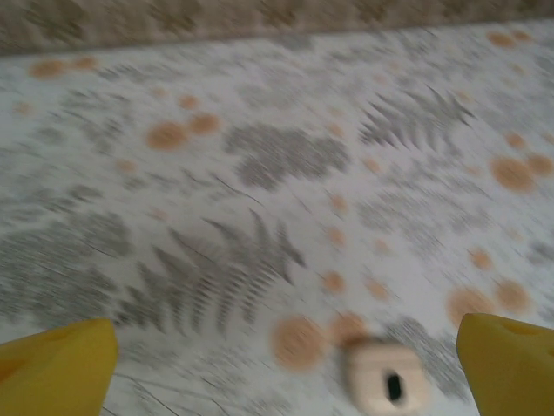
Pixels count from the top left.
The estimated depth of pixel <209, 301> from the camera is 26.6cm.
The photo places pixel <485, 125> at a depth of 39.6cm.
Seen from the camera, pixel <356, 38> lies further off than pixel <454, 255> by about 17.1cm.
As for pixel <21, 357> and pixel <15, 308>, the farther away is pixel <15, 308>.
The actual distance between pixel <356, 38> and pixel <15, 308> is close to 49.0cm.
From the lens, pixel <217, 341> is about 25.0cm away.
